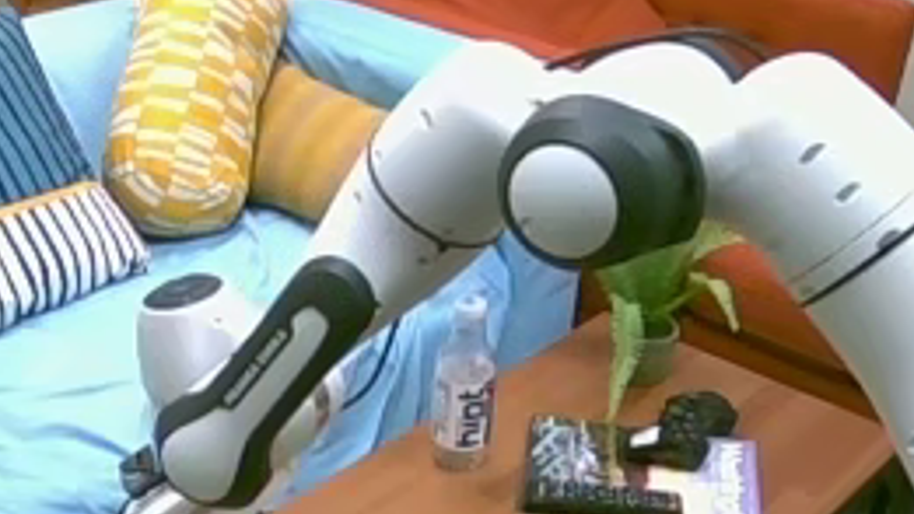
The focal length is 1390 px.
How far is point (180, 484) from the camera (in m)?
1.07
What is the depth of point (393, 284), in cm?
95.3
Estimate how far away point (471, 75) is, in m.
0.88
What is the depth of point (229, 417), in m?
1.03
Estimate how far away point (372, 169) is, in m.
0.94
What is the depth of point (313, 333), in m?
0.97
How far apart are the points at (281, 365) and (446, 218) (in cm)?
16.2
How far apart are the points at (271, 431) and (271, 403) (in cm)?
2.4
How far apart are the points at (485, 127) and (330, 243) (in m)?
0.14
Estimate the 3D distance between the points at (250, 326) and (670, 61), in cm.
41.3
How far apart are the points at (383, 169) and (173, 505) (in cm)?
39.6
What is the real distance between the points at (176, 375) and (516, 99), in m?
0.40
